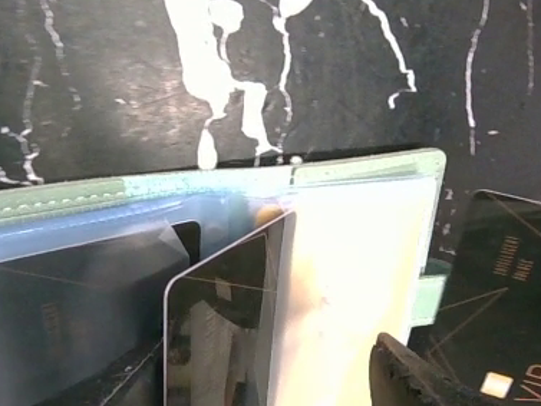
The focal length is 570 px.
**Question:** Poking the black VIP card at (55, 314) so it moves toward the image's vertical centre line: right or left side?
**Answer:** left

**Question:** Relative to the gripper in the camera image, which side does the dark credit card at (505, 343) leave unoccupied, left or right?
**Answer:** left

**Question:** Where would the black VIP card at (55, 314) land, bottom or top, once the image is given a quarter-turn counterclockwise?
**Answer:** bottom

